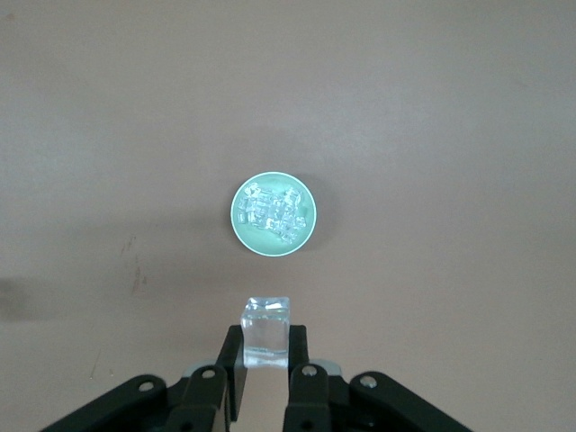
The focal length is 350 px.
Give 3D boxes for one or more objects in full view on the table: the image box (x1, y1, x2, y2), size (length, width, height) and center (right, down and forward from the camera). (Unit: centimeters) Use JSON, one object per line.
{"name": "mint green bowl", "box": [230, 172, 317, 256], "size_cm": [13.6, 13.5, 3.5], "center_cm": [-2.3, -0.4, 58.1]}

